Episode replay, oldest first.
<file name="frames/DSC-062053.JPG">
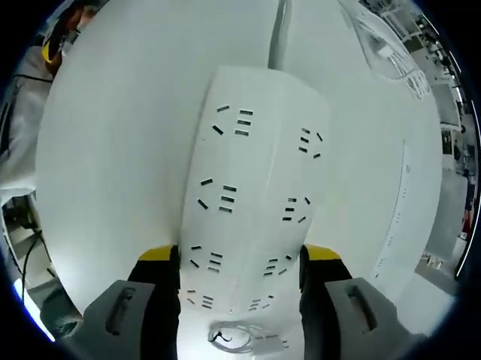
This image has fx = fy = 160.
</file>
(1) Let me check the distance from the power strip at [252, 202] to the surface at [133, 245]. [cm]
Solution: I get 13.0 centimetres.
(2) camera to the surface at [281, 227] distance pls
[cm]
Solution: 9.4 centimetres.
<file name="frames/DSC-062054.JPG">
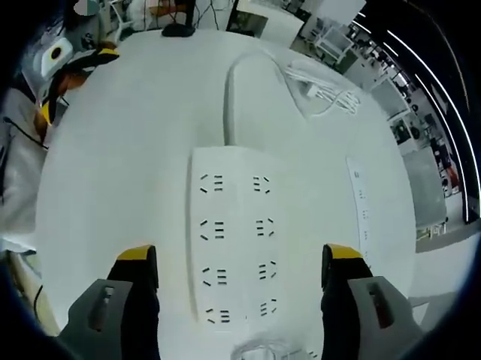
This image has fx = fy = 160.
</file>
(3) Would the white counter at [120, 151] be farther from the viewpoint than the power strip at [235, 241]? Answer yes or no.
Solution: yes
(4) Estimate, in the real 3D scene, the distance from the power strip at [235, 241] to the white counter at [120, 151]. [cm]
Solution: Straight line: 18.2 centimetres.
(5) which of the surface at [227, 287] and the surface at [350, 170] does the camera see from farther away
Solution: The surface at [350, 170], it's more distant.
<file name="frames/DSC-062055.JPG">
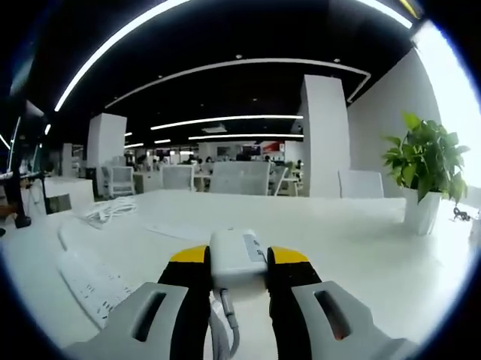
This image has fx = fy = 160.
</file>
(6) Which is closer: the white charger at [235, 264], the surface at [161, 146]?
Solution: It looks like the white charger at [235, 264] is nearer.
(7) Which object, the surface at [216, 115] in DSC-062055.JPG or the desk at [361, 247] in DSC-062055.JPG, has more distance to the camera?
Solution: The more distant is the surface at [216, 115] in DSC-062055.JPG.
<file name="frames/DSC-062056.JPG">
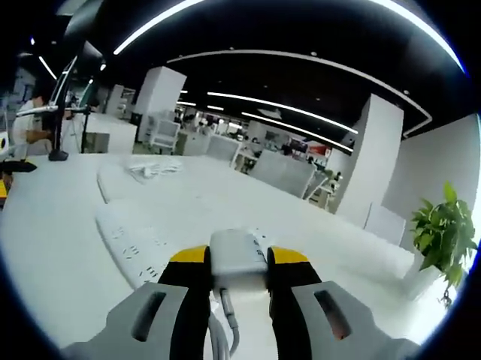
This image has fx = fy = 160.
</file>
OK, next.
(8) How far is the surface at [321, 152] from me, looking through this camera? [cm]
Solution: About 397.5 centimetres.
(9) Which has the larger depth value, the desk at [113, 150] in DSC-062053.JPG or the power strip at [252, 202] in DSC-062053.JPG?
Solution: That's the desk.
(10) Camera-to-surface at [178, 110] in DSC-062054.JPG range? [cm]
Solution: The surface at [178, 110] in DSC-062054.JPG sits about 20.7 centimetres away.
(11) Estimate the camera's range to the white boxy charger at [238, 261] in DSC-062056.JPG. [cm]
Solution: It's about 8.7 centimetres away.
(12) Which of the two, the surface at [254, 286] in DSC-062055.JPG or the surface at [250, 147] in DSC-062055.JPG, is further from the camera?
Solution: The more distant is the surface at [250, 147] in DSC-062055.JPG.
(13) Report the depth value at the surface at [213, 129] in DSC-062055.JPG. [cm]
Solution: 443.4 centimetres from the camera.
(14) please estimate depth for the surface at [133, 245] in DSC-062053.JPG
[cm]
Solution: That's 12.4 centimetres.
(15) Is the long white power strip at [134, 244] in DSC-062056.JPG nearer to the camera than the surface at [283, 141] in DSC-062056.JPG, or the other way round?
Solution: That's the long white power strip at [134, 244] in DSC-062056.JPG.
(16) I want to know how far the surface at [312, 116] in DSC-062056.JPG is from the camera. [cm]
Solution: Estimated at 388.7 centimetres.
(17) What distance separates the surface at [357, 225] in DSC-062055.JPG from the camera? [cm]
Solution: 38.6 centimetres or so.
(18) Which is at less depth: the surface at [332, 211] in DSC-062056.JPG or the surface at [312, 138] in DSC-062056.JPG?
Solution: The surface at [332, 211] in DSC-062056.JPG is the nearer one.
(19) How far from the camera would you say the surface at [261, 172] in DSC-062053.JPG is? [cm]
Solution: Estimated at 8.7 centimetres.
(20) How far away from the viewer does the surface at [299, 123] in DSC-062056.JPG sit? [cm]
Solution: Somewhere near 412.0 centimetres.
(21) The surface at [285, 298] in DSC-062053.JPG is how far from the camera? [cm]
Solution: 15.0 centimetres.
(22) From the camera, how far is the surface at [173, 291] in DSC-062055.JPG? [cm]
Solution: Somewhere near 5.7 centimetres.
